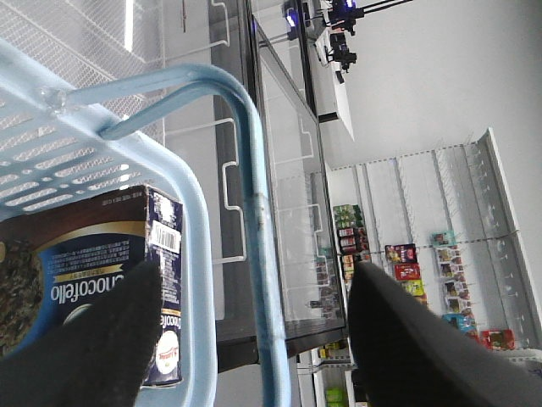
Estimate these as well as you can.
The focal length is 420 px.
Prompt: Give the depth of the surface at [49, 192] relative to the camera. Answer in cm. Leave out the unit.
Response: 33

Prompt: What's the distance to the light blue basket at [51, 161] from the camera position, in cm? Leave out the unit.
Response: 28

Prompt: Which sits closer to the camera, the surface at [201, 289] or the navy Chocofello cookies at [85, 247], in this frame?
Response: navy Chocofello cookies at [85, 247]

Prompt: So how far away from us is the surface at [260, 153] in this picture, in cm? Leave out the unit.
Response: 18

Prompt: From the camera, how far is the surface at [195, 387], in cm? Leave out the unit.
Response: 30

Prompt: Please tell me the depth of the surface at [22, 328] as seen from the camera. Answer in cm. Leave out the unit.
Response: 28

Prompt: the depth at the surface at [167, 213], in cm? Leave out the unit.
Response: 29

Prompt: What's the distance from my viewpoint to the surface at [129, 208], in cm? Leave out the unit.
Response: 27

